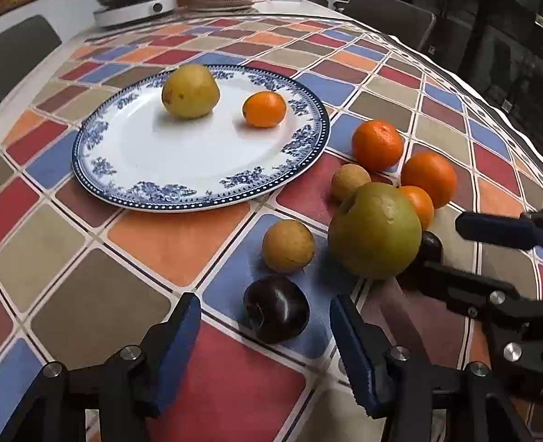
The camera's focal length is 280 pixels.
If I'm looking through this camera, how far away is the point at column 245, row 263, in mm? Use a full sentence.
The distance from the camera to the point at column 245, row 263 is 152 mm.

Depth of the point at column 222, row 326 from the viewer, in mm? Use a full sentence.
Relative to the camera, the point at column 222, row 326 sits at a depth of 129 mm.

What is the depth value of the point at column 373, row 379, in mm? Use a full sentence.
Looking through the camera, the point at column 373, row 379 is about 67 mm away.

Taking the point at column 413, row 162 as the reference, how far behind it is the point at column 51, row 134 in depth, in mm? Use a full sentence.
In this image, the point at column 51, row 134 is behind the point at column 413, row 162 by roughly 53 mm.

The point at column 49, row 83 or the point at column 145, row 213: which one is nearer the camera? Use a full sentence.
Between the point at column 49, row 83 and the point at column 145, row 213, the one that comes first in depth is the point at column 145, row 213.

